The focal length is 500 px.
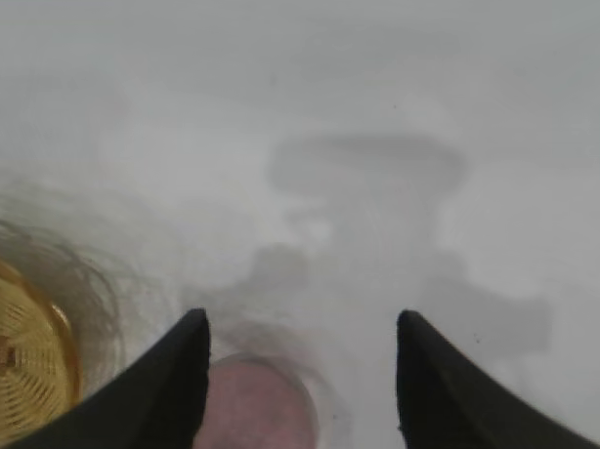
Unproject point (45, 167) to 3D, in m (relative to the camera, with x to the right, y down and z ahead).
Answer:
(-0.122, -0.028, 0.244)

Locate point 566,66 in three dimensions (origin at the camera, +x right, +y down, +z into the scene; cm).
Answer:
(11.2, -6.6, 21.0)

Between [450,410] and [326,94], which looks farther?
[326,94]

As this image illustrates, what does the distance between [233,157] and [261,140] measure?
0.015 meters

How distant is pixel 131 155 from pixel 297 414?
0.454 feet

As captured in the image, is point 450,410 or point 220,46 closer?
point 450,410

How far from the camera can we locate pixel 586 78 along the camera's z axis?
209mm

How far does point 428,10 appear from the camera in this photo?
219mm

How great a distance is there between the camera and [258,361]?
0.748 ft

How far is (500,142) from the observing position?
214mm

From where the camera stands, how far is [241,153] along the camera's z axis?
0.755 feet

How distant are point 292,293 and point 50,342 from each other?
0.364 feet

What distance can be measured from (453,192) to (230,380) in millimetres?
123

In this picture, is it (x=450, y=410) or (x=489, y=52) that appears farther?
(x=489, y=52)

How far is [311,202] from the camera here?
0.739 ft

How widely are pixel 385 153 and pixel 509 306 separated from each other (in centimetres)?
8.4

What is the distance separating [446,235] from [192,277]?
4.56 inches

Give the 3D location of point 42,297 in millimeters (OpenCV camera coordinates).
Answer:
(-105, 30, 208)

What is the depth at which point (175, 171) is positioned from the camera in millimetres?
234

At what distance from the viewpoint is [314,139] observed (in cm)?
22.5

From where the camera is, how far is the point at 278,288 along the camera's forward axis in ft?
0.745
